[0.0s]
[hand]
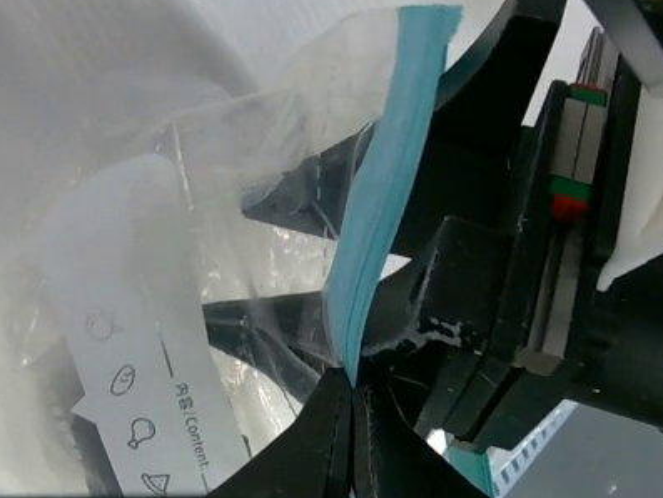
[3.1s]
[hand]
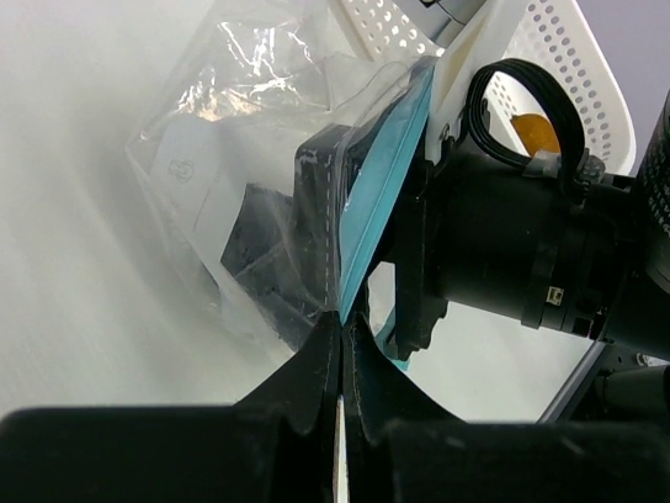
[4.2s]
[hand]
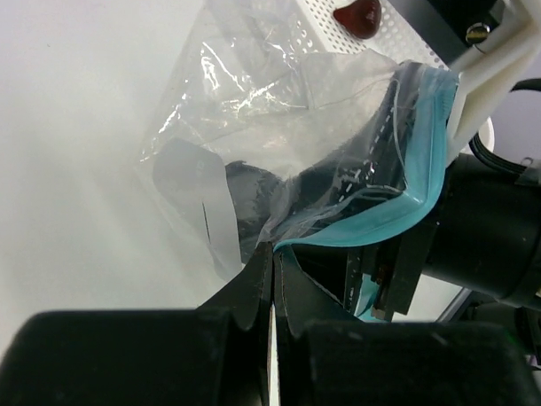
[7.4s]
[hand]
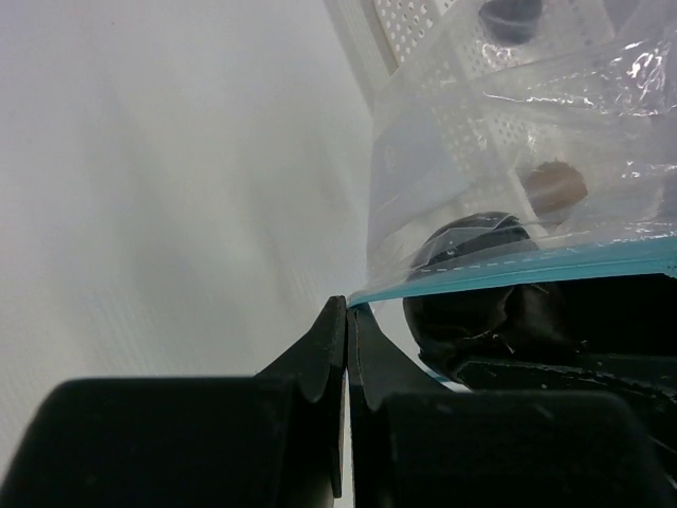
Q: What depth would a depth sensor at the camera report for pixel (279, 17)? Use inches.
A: Roughly 13 in
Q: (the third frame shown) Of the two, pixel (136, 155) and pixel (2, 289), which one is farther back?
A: Pixel (136, 155)
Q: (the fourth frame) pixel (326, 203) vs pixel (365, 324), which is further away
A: Pixel (326, 203)
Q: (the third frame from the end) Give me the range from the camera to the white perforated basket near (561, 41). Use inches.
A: Roughly 19 in
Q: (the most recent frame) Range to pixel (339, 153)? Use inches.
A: Roughly 13 in
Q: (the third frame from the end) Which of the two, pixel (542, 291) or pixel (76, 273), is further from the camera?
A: Pixel (76, 273)
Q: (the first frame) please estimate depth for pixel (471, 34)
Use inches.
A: Roughly 12 in
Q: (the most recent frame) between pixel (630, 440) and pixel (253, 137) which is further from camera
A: Pixel (253, 137)
